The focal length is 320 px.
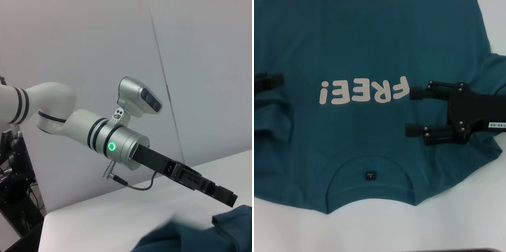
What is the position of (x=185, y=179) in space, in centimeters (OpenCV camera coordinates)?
(9.4, 8.6, 50.2)

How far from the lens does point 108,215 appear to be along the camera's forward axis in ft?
2.522

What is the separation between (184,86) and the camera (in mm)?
955

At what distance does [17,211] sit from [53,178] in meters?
0.911

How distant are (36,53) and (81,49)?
0.397 feet

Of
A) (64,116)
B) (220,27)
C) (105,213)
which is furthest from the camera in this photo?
(220,27)

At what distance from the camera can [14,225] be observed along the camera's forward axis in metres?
1.680

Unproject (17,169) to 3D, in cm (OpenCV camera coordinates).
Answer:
(-58.2, 23.5, 173.9)

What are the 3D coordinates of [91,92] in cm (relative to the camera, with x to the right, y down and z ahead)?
(-9.9, -9.8, 92.5)

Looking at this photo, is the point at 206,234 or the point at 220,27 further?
the point at 220,27

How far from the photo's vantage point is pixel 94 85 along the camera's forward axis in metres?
0.923

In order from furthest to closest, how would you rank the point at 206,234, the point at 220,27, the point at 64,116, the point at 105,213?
1. the point at 220,27
2. the point at 105,213
3. the point at 64,116
4. the point at 206,234

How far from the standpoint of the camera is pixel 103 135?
1.801ft

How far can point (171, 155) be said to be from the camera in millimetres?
981

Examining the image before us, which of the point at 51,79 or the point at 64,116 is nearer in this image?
the point at 64,116

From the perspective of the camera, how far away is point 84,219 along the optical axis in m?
0.787

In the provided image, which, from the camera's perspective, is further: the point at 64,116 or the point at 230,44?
the point at 230,44

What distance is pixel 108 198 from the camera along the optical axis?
0.889 m

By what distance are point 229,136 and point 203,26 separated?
13.64 inches

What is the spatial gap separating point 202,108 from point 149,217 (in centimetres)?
42.1

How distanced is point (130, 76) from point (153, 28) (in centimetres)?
15.3

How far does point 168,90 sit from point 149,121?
0.358 feet

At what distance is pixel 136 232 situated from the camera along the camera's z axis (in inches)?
25.43
